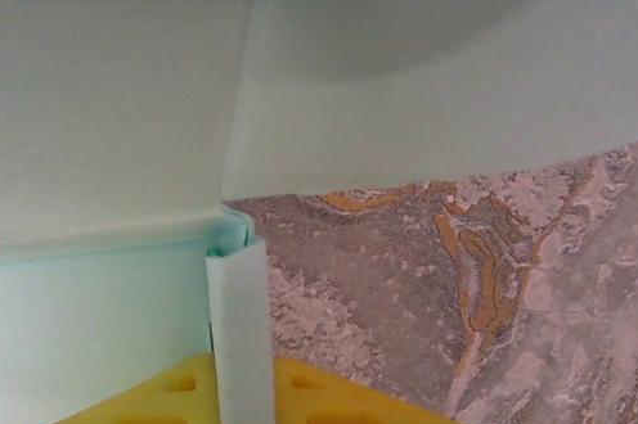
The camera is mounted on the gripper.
> Need the left-right offset of the corner strip wrt the fingertips. In centimeters, please.
0.2 cm to the left.
